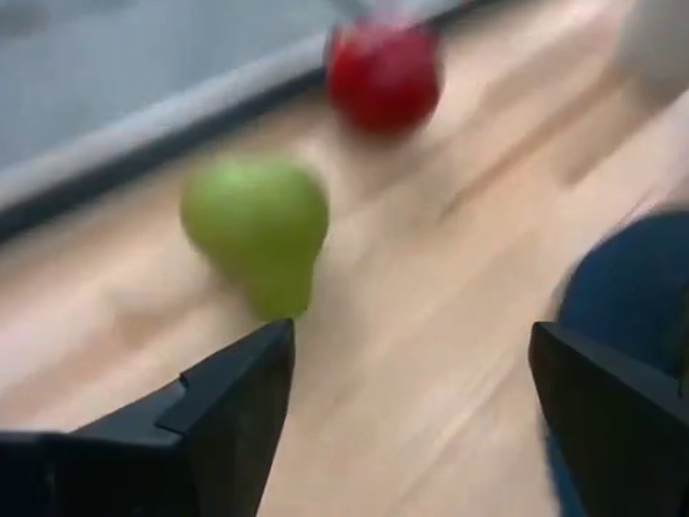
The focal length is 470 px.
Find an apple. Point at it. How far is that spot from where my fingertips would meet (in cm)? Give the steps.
Where the fingertips would meet: pixel (422, 343), depth ≈ 11.0 cm
Apple: pixel (383, 79), depth ≈ 31.1 cm
Ahead = object depth - fingertip depth = 31.1 - 11.0 = 20.1 cm
Right of the fingertips ≈ -0.7 cm
Down from the fingertips ≈ -14.1 cm
Total distance = sqrt(ahead^2 + right^2 + down^2) = sqrt(20.1^2 + (-0.7)^2 + (-14.1)^2) = 24.6 cm
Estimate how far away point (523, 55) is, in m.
0.450
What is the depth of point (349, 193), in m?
0.338
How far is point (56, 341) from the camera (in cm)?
25.5
